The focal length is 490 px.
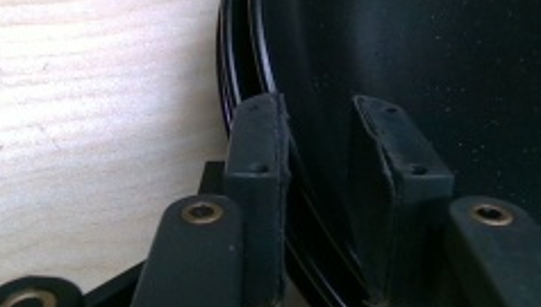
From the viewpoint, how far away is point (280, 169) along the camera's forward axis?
8.3 centimetres

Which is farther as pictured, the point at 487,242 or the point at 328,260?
the point at 328,260

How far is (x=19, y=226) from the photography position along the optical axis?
0.419 feet

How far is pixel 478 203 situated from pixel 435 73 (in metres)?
0.107

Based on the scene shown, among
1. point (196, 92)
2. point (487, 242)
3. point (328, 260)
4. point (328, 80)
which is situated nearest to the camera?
point (487, 242)

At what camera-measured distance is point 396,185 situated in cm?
7.6

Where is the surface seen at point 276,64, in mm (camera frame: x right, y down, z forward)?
(1, -21, 115)

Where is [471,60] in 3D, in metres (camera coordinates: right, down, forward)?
(0.074, -0.034, 0.177)

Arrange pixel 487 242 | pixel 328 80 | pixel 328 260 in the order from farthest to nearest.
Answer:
1. pixel 328 80
2. pixel 328 260
3. pixel 487 242

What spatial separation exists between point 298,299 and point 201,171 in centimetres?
4.7

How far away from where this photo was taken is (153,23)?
16.1cm

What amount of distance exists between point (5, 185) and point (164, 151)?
1.69 inches

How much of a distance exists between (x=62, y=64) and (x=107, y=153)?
0.031 metres

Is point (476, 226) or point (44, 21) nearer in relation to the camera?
point (476, 226)

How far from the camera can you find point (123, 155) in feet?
0.470

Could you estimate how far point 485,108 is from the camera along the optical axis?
0.173 m

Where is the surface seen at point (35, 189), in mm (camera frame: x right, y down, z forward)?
(-62, 9, 132)

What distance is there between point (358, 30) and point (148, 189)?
8.4 cm

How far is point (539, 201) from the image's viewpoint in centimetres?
16.3

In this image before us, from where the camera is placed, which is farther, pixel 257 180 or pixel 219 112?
pixel 219 112

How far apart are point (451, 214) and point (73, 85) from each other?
0.378ft

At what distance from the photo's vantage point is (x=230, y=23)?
124 mm

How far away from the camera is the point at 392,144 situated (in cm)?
8.4
